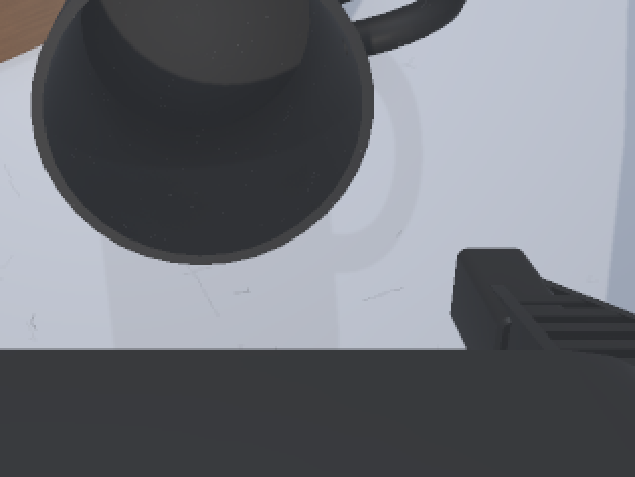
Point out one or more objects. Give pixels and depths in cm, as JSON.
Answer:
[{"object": "mug", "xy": [217, 79], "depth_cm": 31.1}]

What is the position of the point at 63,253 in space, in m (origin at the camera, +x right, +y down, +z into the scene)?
(-0.100, 0.006, 0.342)

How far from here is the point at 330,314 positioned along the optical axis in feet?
1.222

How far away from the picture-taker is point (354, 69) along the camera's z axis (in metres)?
0.225

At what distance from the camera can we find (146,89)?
1.012 ft

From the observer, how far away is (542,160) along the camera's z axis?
0.353 m

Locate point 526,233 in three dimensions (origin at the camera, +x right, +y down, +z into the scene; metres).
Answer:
(0.082, -0.003, 0.367)

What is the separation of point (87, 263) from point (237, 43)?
0.357 feet

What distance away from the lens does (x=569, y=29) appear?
1.080 ft

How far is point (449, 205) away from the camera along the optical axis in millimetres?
356

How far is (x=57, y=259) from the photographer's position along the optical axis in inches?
13.50

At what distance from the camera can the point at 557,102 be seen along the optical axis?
342 millimetres
